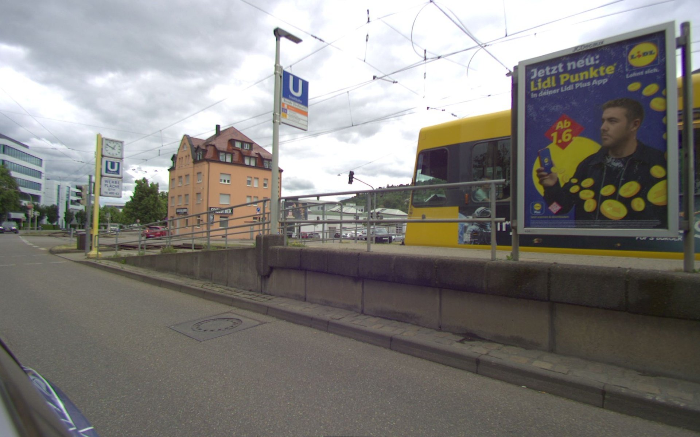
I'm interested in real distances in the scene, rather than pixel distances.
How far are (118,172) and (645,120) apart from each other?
16733 mm

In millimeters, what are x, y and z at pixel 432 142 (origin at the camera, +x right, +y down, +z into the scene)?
(1780, -1467, 7386)

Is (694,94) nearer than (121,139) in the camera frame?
Yes

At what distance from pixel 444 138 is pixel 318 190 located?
2883 millimetres

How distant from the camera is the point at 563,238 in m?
5.70

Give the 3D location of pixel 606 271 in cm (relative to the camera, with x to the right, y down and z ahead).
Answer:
(234, 47, 325)

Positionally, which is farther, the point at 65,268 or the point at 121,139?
the point at 121,139

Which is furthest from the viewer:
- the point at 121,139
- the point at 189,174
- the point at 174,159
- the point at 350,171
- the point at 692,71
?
the point at 174,159

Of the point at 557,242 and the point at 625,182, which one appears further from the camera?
the point at 557,242

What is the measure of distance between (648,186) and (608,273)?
826mm

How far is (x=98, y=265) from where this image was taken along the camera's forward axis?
11.3 metres

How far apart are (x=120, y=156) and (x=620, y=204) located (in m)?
16.7

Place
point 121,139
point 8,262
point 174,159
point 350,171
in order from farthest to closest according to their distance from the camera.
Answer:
1. point 174,159
2. point 350,171
3. point 121,139
4. point 8,262

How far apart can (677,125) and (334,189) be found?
3968 millimetres

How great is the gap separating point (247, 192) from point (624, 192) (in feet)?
198

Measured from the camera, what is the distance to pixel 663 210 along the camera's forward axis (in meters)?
3.17

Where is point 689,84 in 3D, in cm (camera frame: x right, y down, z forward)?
(294, -110, 310)

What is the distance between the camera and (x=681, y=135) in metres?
3.09

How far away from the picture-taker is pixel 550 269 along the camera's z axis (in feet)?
11.4

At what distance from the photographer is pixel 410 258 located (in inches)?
180

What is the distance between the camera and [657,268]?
120 inches

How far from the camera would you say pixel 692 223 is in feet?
10.0

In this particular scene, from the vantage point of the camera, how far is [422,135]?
25.0 ft
